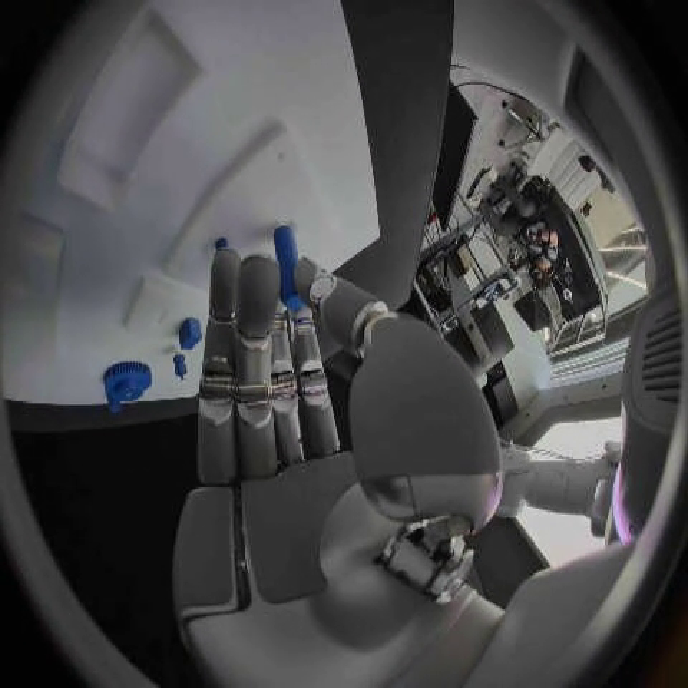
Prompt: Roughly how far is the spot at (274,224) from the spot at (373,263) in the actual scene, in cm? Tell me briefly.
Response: Looks like 18.8 cm.

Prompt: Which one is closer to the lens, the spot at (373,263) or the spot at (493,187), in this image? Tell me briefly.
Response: It looks like the spot at (373,263) is nearer.

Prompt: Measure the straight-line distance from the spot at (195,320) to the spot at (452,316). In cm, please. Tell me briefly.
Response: My estimate is 128.5 cm.

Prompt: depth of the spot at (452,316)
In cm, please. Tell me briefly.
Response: About 110.1 cm from the camera.

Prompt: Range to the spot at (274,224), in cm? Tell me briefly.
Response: It's about 13.9 cm away.

